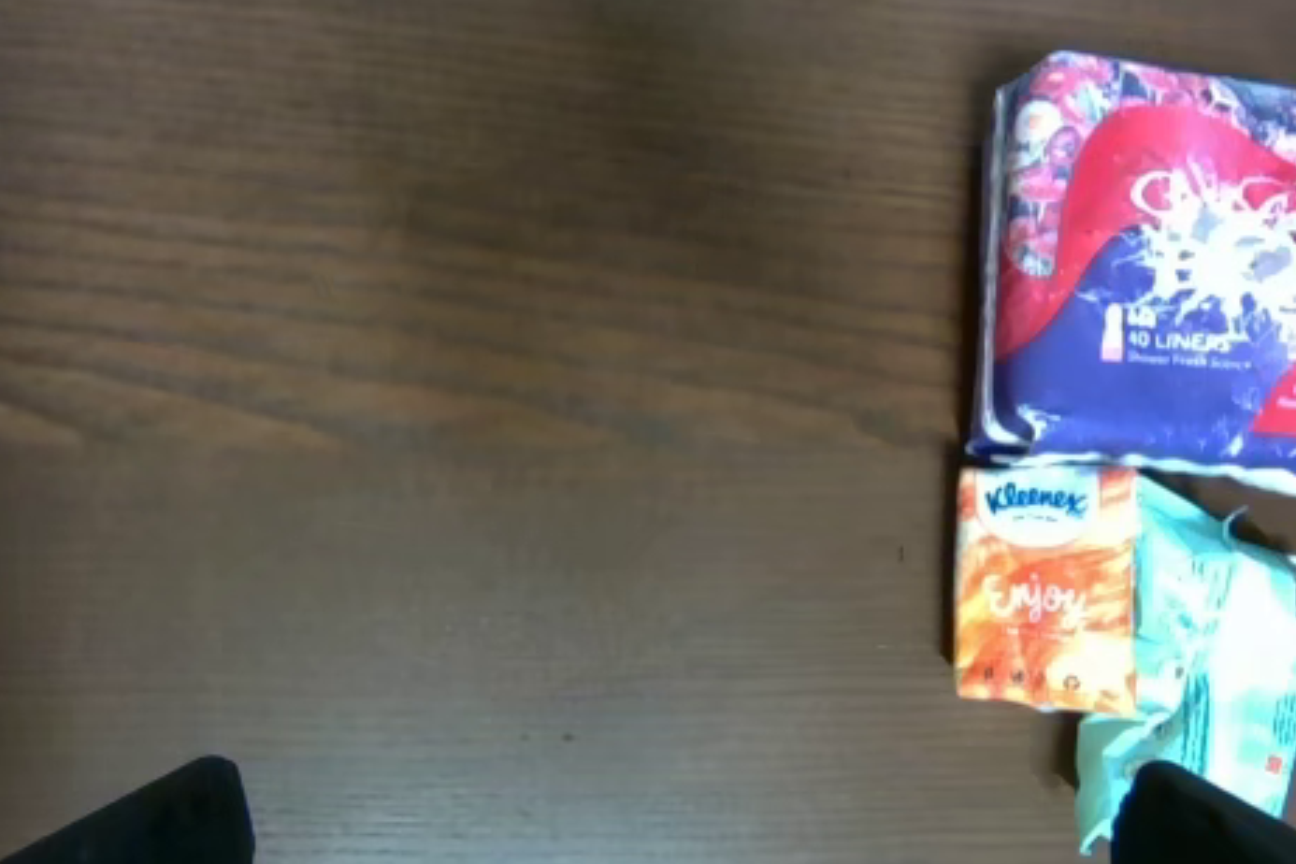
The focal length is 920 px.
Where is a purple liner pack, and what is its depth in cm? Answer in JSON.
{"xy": [1190, 259], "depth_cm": 26.4}
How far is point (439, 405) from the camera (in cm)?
28.8
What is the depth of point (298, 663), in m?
0.275
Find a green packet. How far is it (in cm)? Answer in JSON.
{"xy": [1227, 596], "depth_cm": 28.5}
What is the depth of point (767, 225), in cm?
30.9
